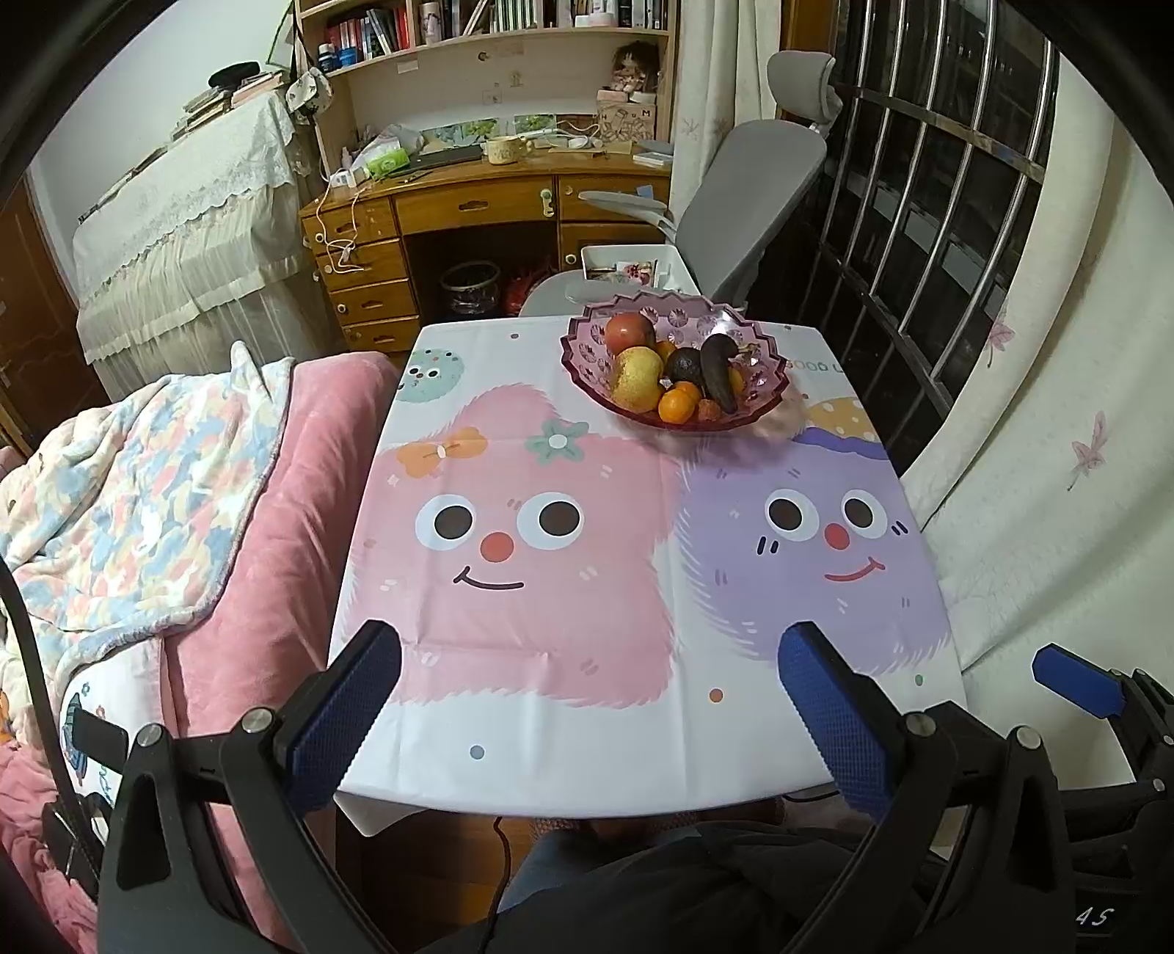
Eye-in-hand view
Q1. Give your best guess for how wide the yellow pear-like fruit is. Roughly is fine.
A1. 2 in

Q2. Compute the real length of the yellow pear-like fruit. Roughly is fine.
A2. 3 in

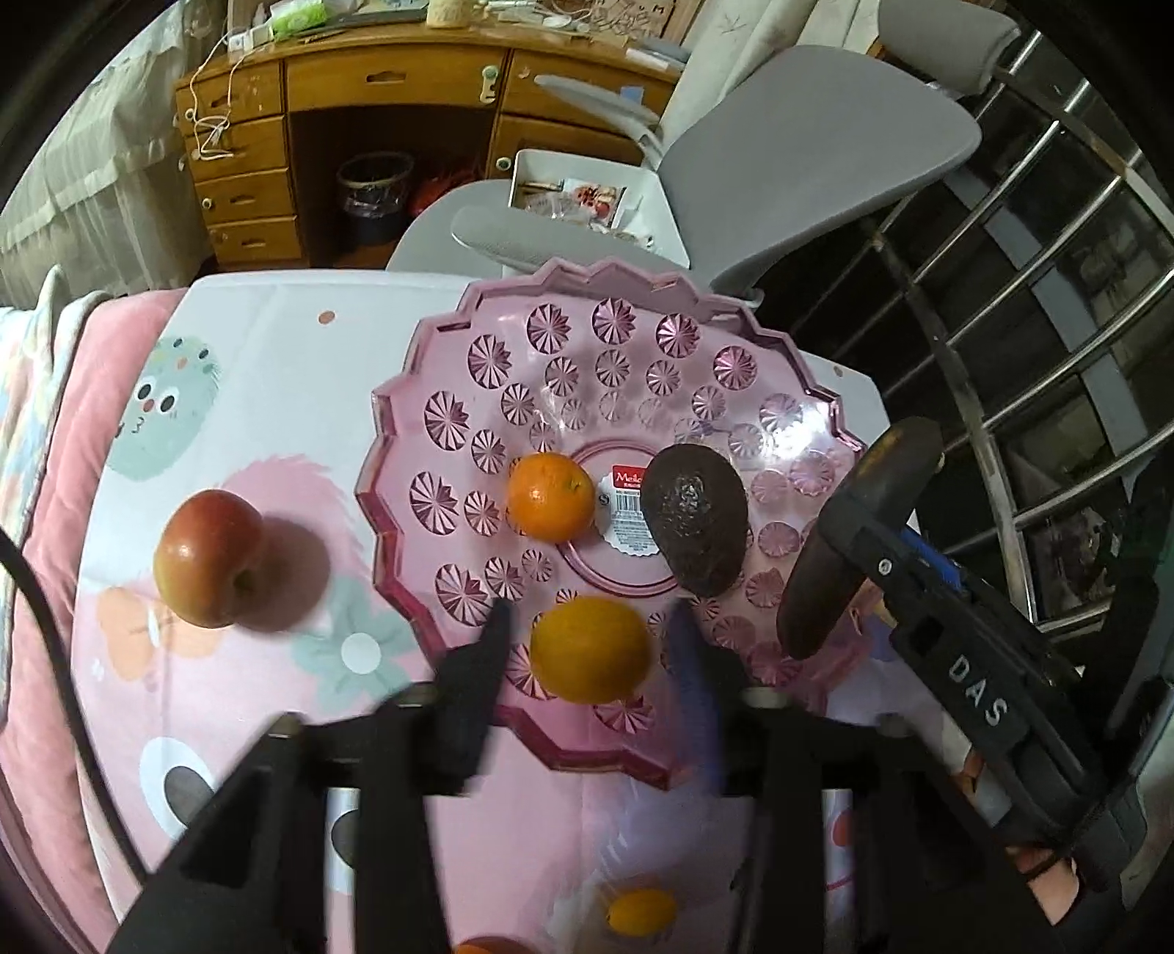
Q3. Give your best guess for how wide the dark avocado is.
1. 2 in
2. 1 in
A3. 1

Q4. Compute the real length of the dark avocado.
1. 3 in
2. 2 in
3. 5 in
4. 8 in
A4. 1

